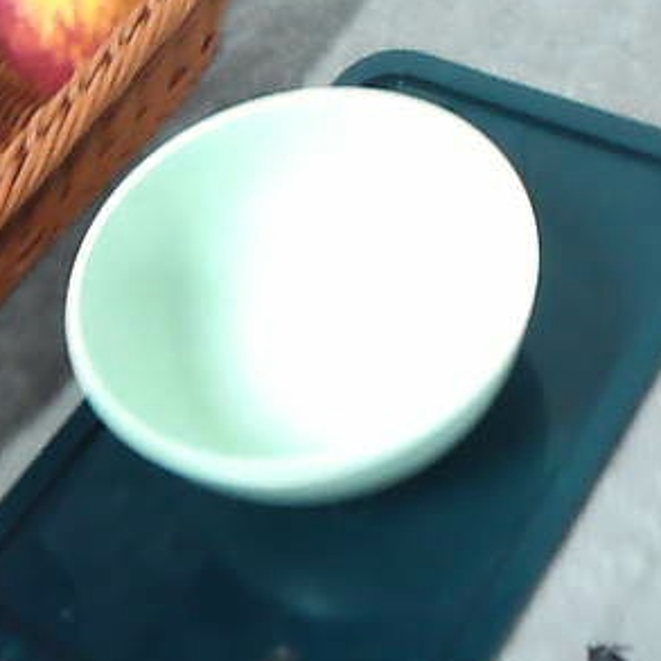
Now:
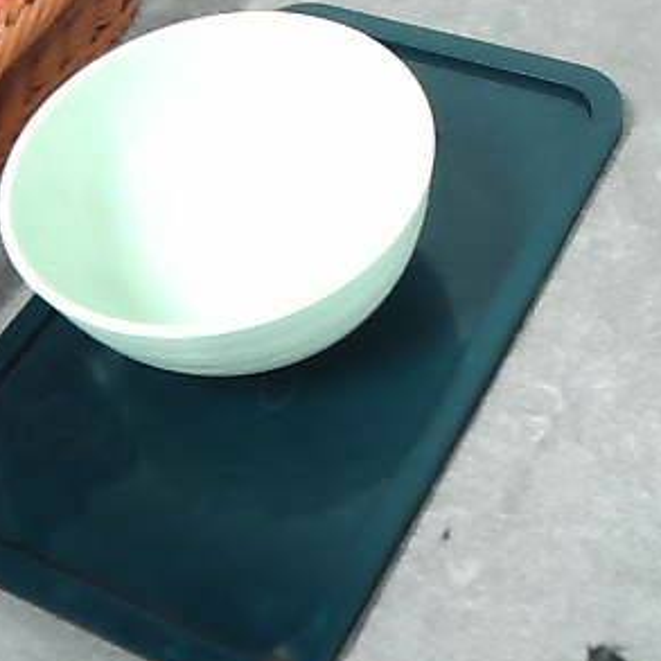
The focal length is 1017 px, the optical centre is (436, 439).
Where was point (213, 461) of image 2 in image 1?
[282, 579]
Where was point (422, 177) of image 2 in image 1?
[526, 301]
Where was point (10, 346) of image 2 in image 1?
[76, 434]
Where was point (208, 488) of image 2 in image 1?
[277, 611]
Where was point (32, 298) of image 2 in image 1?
hidden
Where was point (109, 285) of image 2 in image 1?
[182, 384]
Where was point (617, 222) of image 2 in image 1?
out of view
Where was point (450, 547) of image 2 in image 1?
out of view
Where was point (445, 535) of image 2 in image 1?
out of view
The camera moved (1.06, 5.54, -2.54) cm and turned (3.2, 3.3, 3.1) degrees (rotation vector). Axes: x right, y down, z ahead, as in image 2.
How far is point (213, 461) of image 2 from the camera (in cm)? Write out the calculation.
In image 1: (282, 579)
Lens distortion: small
With the camera's turn undone = (282, 579) rotated by (-3.2, -3.3, -3.1) degrees = (229, 649)
Parallax in y = 649 - 461 = 188 px
Pixels from centre = 649 - 439 = 210 px
Depth = (focal length * move down - pixels from centre * move ahead) / parallax = (1017 * 5.54 - 210 * (-2.54)) / 188 = (5634.18 - (-533.4)) / 188 = 6167.58 / 188 = 32.8 cm
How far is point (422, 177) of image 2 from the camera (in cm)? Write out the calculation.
In image 1: (526, 301)
Lens distortion: small
With the camera's turn undone = (526, 301) rotated by (-3.2, -3.3, -3.1) degrees = (461, 356)
Parallax in y = 356 - 177 = 179 px
Pixels from centre = 356 - 439 = -83 px
Depth = (focal length * move down - pixels from centre * move ahead) / parallax = (1017 * 5.54 - (-83) * (-2.54)) / 179 = (5634.18 - 210.82) / 179 = 5423.36 / 179 = 30.3 cm
